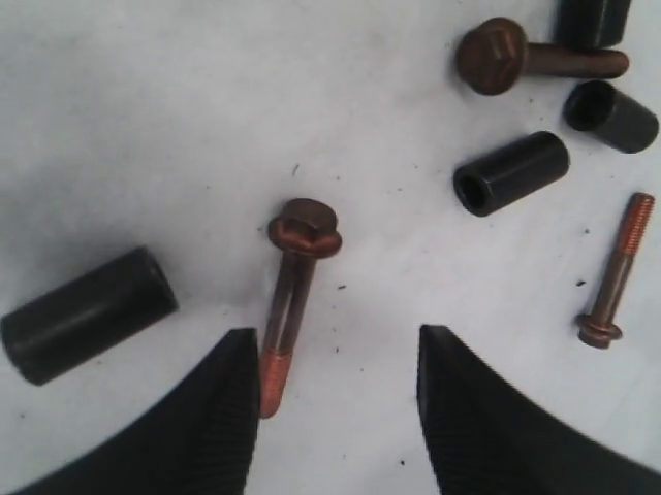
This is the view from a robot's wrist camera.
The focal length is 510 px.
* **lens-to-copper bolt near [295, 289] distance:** 144 mm.
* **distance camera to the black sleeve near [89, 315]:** 113 mm.
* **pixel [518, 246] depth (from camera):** 203 mm.
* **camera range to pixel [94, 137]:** 112 mm.
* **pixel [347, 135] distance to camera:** 143 mm.
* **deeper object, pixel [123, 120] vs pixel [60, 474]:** Pixel [123, 120].
